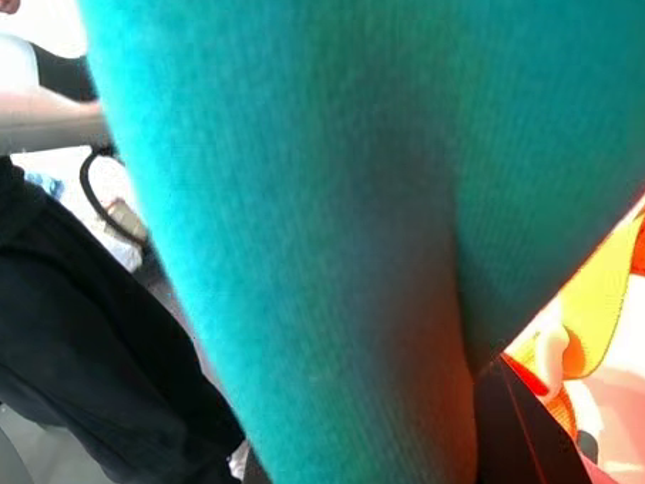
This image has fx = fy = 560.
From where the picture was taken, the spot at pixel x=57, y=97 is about 307 mm away.
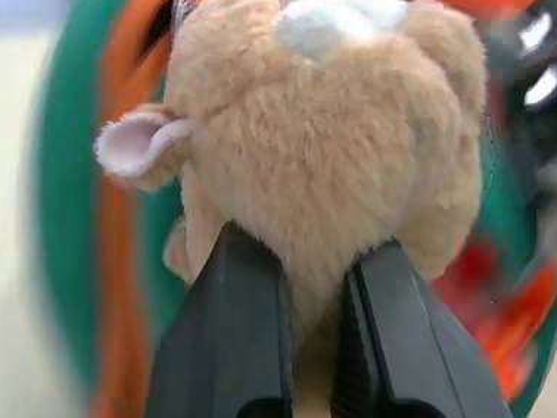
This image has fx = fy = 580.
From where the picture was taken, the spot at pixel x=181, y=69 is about 92 mm away.
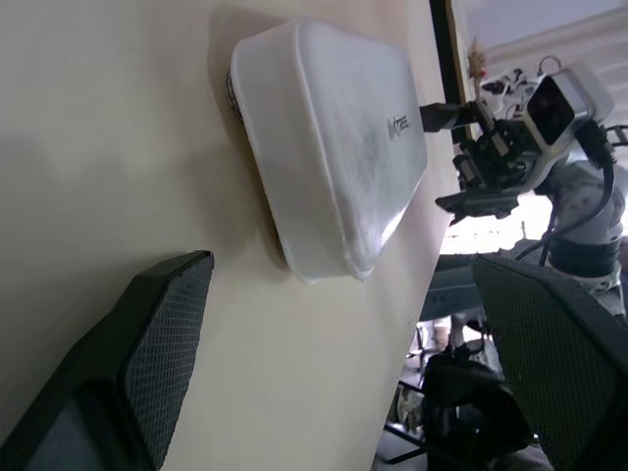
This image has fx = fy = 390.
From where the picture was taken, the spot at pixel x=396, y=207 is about 175 mm away.
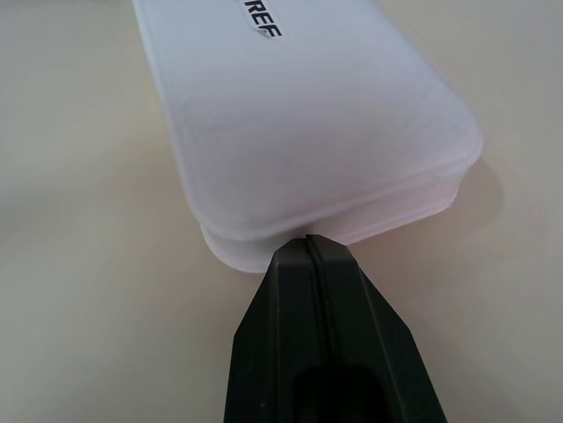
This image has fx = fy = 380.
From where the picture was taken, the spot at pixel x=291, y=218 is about 85 mm away.
